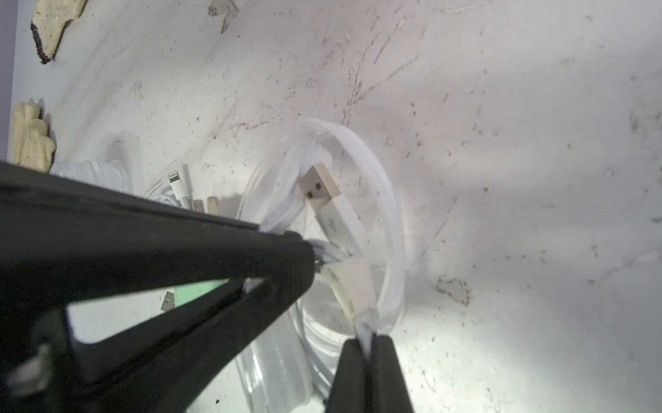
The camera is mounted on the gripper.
In camera coordinates, the usb plug at column 318, row 187 has a depth of 110 mm.
In camera coordinates, the surface at column 103, row 65 has a depth of 335 mm.
In camera coordinates, the surface at column 316, row 65 has a depth of 171 mm.
In camera coordinates, the surface at column 381, row 14 has a depth of 146 mm.
